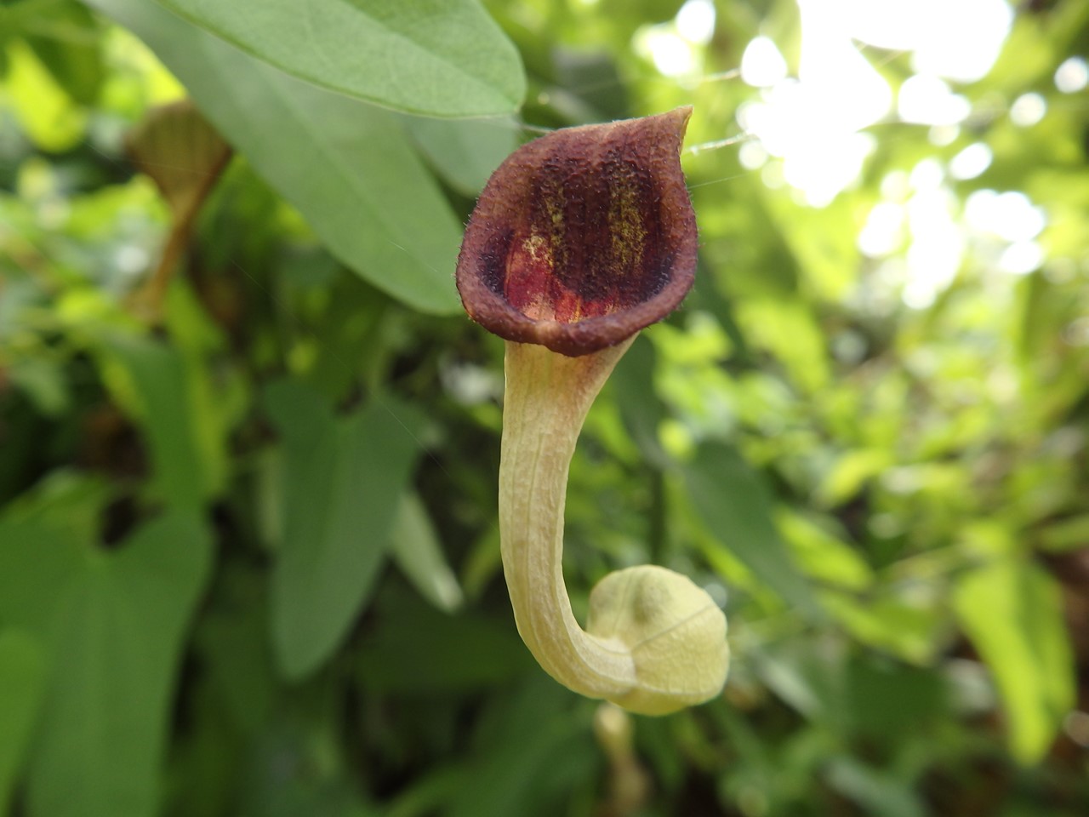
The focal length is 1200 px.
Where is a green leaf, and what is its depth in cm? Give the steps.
Location: (333, 517)
Opposite edges: (305, 673), (374, 399)
Size in the image = sqrt((374 - 305)**2 + (673 - 399)**2) = 283 px
Real size ~ 3.8 cm
Depth = focal length * real size / size in the image = 1200 * 3.8 / 283 = 16.1 cm
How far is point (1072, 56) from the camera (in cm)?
19.7
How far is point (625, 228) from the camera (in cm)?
8.4
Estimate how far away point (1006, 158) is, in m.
0.212
